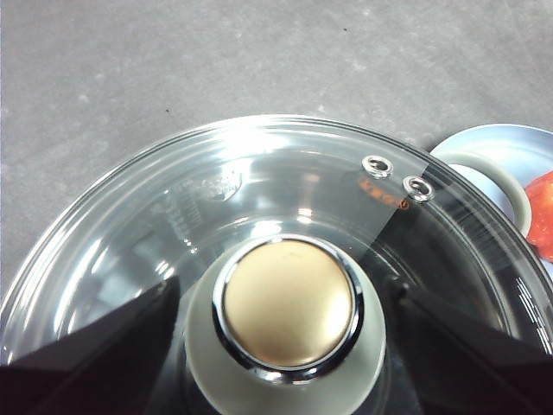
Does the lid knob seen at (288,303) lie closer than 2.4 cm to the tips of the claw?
Yep.
